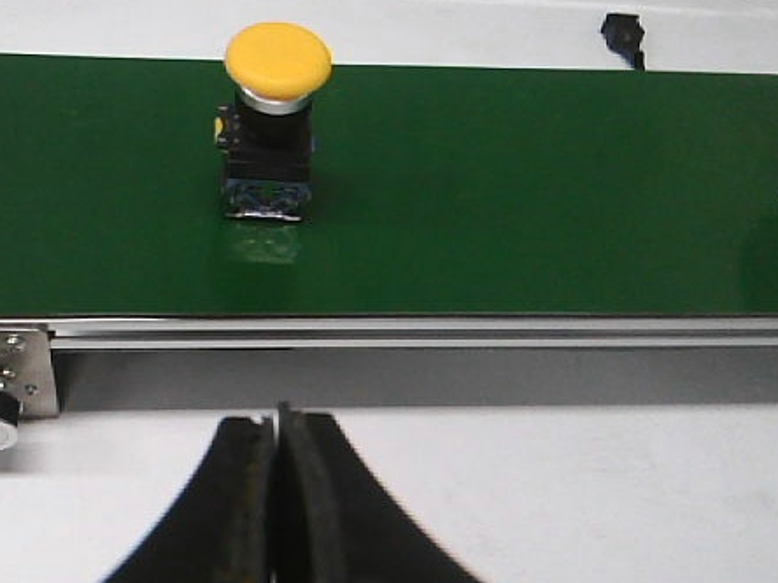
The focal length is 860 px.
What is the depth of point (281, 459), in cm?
11.4
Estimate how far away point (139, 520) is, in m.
0.34
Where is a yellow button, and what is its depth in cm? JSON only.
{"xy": [279, 60], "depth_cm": 30.0}
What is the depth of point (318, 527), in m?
0.09
